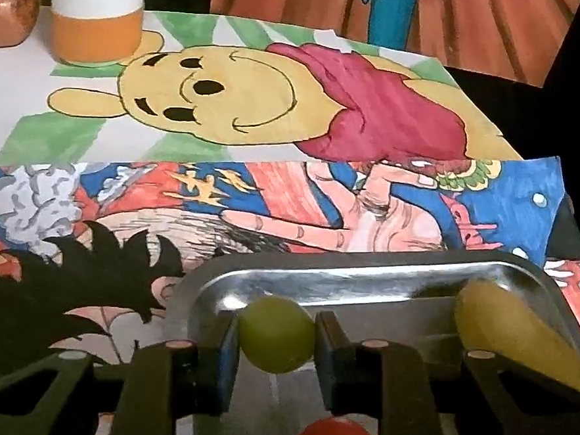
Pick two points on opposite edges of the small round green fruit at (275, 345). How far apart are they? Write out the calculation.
Physical span ≈ 2.3 cm
Endpoints: (275, 296), (275, 374)
Span in the image = 374 − 296 = 78 px
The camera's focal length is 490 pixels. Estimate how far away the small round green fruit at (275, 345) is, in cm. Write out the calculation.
Distance from the camera = focal length × physical span ÷ span in the image = 490 × 2.3 ÷ 78 = 14.4 cm
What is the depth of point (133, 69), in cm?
38.5
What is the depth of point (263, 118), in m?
0.354
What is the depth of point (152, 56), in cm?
40.7
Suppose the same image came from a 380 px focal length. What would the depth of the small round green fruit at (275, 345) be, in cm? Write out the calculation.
Distance from the camera = focal length × physical span ÷ span in the image = 380 × 2.3 ÷ 78 = 11.2 cm
